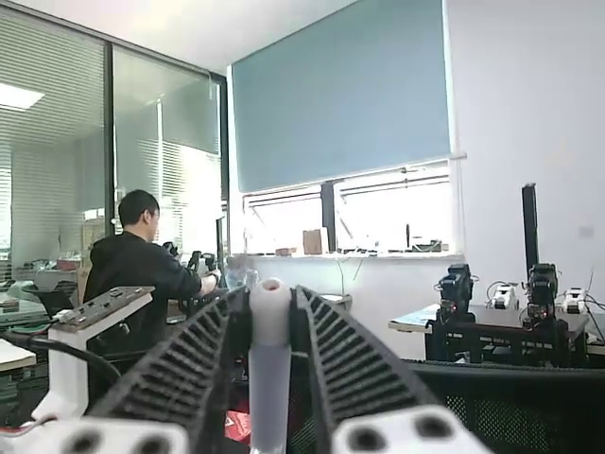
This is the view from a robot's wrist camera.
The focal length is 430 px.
If you measured straight from pixel (458, 330) to pixel (420, 121) with a ruler, what would you get?
1240 mm
How far does the camera sit from pixel (84, 63)?
2789 mm
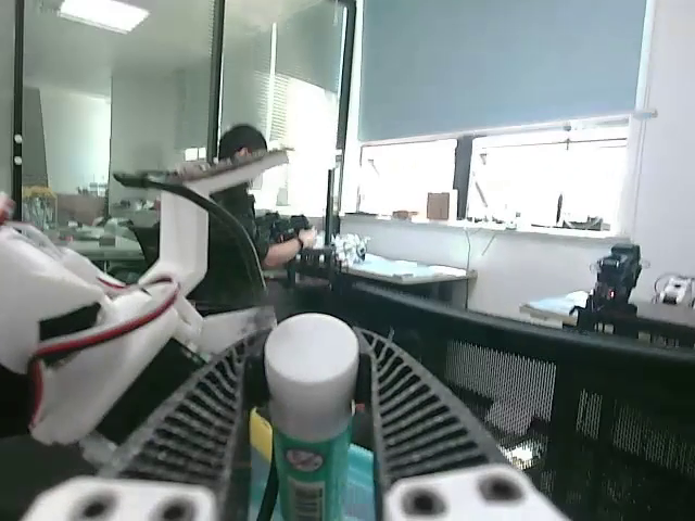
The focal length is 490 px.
If you measured straight from pixel (615, 52) to pixel (652, 85) with a ruler, what would you get?
195 mm
How far does the camera sit from pixel (615, 52)?
1948 mm
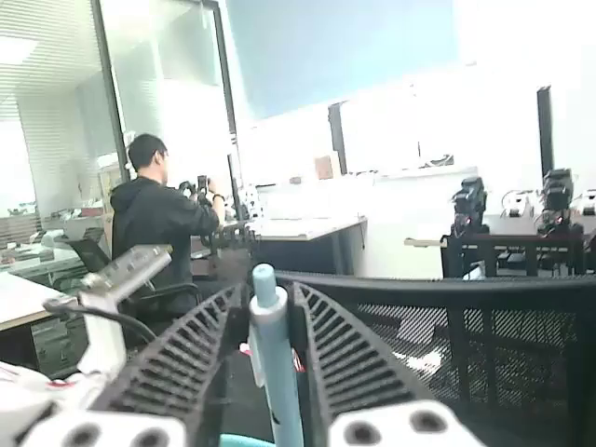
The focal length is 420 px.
If you measured straight from pixel (101, 177) to pixel (535, 329) with a ruler, what would you get?
2917 mm
How far does the camera sit from pixel (101, 177)?
2850 mm
